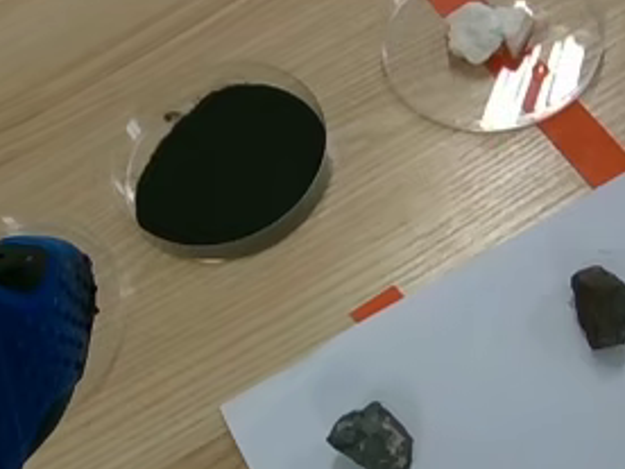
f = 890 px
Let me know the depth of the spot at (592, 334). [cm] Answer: Around 29.4 centimeters.
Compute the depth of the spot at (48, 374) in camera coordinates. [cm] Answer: That's 10.6 centimeters.
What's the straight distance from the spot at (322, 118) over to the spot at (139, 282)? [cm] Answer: Around 9.7 centimeters.
